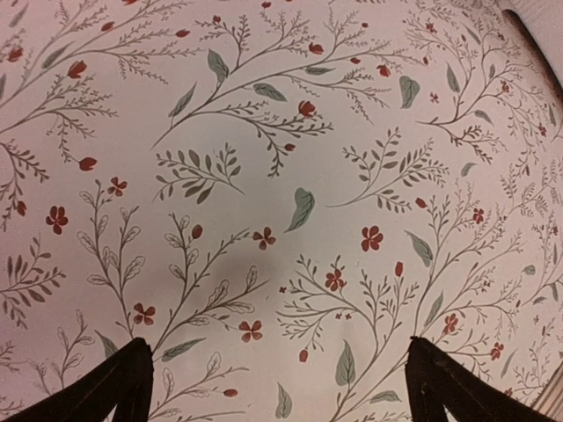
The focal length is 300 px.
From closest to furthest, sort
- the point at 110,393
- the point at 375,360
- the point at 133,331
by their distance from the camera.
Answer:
the point at 110,393 → the point at 133,331 → the point at 375,360

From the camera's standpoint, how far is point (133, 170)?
16.3 centimetres

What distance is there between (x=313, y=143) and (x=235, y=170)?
0.172 feet

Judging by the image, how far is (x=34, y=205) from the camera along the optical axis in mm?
146

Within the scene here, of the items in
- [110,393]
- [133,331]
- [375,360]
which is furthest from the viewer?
[375,360]

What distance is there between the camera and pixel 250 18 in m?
0.19

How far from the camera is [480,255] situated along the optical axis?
0.20 metres

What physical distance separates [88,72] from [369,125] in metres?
0.20

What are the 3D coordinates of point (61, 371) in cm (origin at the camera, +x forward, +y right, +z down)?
(13.4, -13.7, 10.3)

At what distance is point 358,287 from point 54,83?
25.0cm

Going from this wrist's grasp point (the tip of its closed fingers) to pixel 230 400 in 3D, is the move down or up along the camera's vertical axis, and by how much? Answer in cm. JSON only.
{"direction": "down", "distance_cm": 6.4}

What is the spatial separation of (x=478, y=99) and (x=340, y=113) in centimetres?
15.3

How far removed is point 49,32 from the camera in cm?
16.2

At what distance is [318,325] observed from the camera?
0.556 feet

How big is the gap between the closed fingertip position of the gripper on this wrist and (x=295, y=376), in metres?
0.09

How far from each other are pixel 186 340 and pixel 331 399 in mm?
99

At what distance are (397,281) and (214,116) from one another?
0.518 ft

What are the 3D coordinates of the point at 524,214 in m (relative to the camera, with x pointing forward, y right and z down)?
(0.219, 0.233, 0.008)

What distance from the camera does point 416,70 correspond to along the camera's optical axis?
8.44 inches

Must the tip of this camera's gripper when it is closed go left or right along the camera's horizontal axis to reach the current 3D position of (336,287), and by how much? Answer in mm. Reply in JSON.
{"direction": "right", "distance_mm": 35}

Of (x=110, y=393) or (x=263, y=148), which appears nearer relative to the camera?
(x=110, y=393)

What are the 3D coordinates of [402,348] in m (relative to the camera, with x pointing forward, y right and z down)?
(0.177, 0.084, 0.097)

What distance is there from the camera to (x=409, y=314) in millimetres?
182

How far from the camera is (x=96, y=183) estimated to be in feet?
0.52

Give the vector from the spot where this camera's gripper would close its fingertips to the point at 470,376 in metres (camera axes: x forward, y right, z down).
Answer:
(-0.031, 0.053, -0.005)

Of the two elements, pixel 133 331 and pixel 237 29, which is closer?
pixel 133 331

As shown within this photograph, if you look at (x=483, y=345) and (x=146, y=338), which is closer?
(x=146, y=338)
